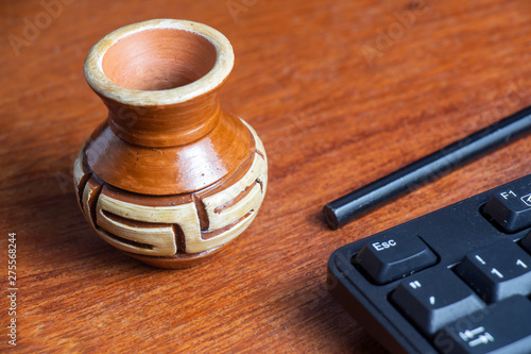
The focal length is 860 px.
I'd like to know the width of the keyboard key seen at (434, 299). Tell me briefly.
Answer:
About 0.016 m across.
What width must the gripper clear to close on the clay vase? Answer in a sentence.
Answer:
That'd be about 0.053 m.
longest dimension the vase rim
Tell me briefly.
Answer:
0.040 m end to end.
